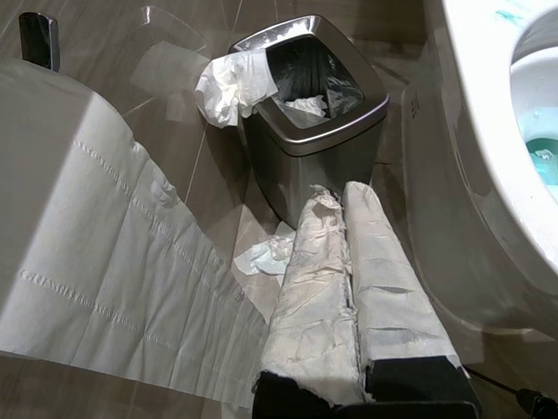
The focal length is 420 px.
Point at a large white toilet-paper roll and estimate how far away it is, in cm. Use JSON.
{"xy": [18, 210], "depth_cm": 14.3}
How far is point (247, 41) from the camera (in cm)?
62.1
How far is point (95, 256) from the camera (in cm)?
17.6
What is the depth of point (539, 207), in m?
0.360
